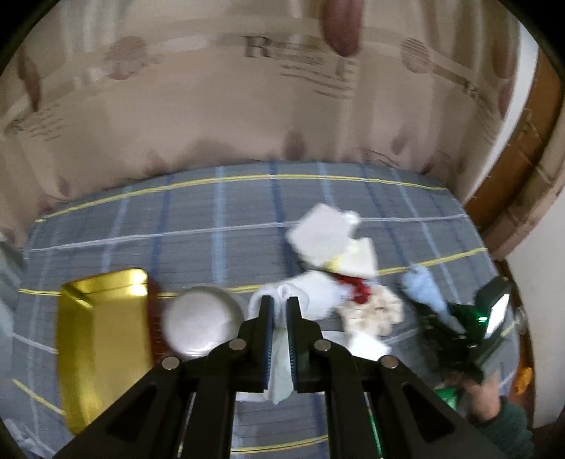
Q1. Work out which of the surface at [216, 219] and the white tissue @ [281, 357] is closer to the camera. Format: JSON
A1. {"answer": "white tissue @ [281, 357]"}

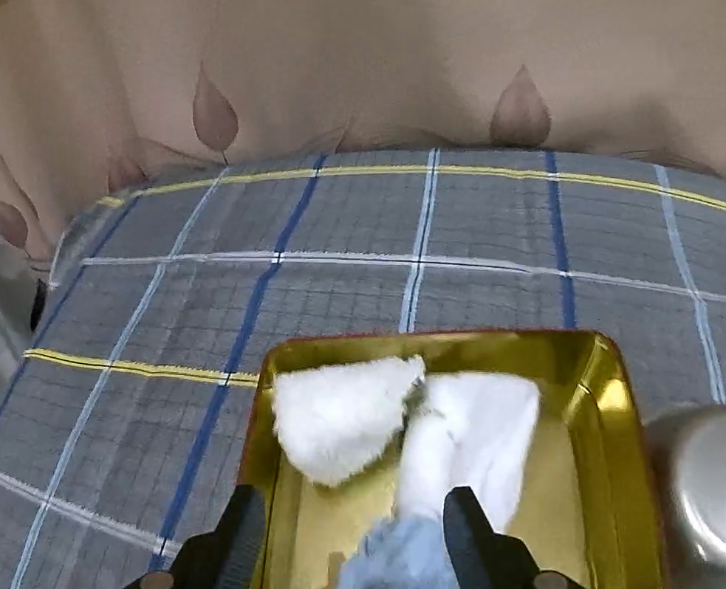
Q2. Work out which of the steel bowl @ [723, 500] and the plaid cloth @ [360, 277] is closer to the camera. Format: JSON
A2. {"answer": "steel bowl"}

